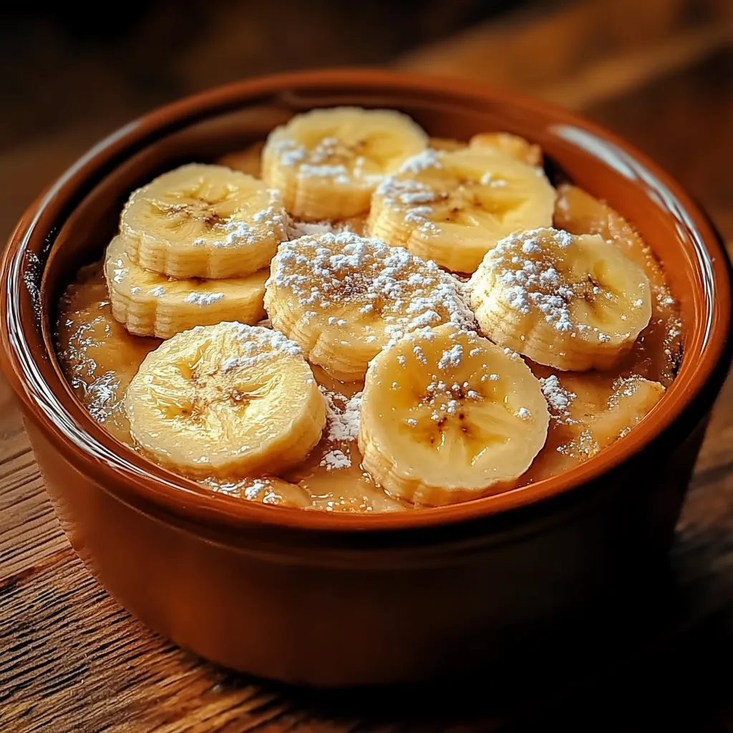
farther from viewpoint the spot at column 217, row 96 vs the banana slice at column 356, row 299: the spot at column 217, row 96
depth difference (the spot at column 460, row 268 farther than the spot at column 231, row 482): 39 mm
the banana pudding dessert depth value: 270 mm
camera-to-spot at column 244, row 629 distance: 253 mm
